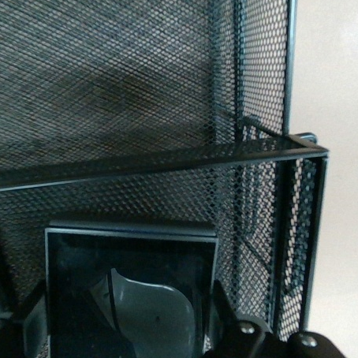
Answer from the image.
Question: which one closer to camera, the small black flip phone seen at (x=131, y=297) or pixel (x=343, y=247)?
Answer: the small black flip phone seen at (x=131, y=297)

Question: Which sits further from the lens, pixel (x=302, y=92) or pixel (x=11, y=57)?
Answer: pixel (x=302, y=92)

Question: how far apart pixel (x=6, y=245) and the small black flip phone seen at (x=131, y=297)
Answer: around 8.3 centimeters

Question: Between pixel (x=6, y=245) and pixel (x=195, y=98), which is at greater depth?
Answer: pixel (x=195, y=98)

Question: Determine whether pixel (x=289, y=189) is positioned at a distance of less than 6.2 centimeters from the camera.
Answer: nope

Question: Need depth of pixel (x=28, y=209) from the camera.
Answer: around 16.6 centimeters

